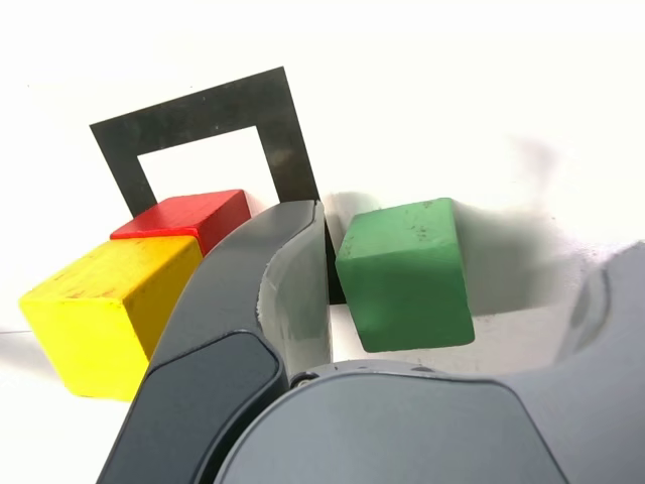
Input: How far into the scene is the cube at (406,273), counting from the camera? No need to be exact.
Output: 13 centimeters
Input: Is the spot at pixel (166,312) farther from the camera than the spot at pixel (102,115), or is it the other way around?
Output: the spot at pixel (102,115)
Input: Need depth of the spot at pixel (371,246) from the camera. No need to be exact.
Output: 13 centimeters
